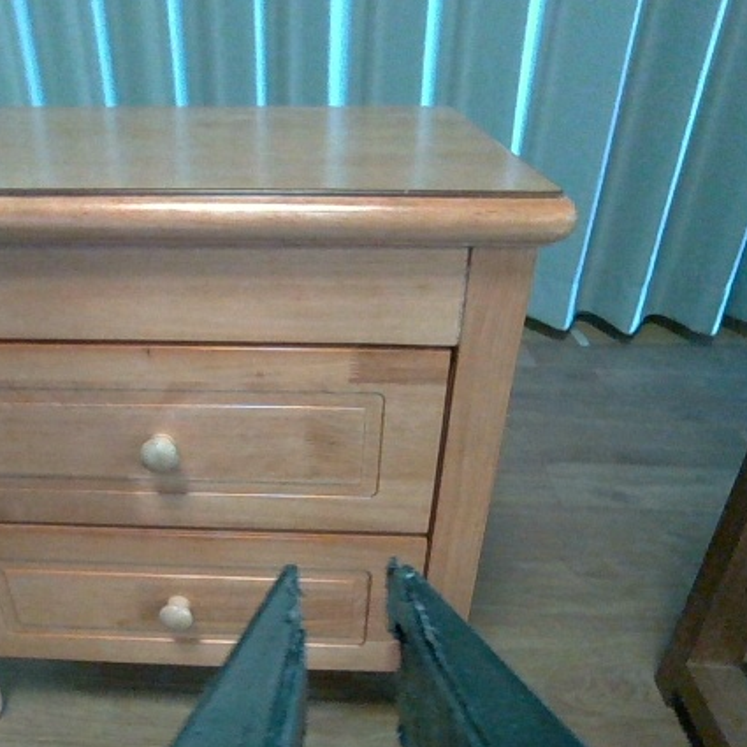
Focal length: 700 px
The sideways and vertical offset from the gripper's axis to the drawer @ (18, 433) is 18.3 cm to the left and 17.2 cm down.
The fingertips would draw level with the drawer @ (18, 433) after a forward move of 33.1 cm.
